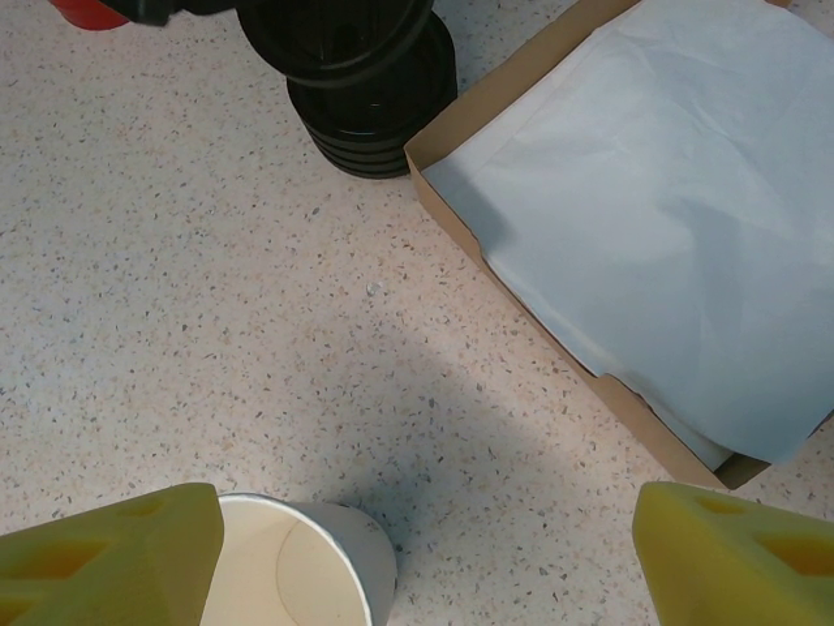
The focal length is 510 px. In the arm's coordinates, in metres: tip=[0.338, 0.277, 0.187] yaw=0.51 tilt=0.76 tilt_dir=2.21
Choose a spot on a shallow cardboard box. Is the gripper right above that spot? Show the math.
Shallow cardboard box: pixel (540, 55)
Going straight down, the gripper lands at: (467, 484)
Offset right in the image ~ 0.049 m
Offset up in the image ~ 0.217 m
Image right, in the arm's axes = (cos(yaw), sin(yaw)) = (cos(0.51), sin(0.51)) = (0.873, 0.488)
Image up, in the arm's axes = (-sin(yaw), cos(yaw)) = (-0.488, 0.873)
Move = offset right * image right + offset up * image up = 0.049 * (0.873, 0.488) + 0.217 * (-0.488, 0.873) = (-0.063, 0.213) m
Target = tip + move = (0.338, 0.277) + (-0.063, 0.213) = (0.275, 0.490) m
Length of the move = sqrt((-0.063)**2 + 0.213**2) = 0.222 m
Lined up (within 0.02 m)? 0.222 >= 0.02, so no
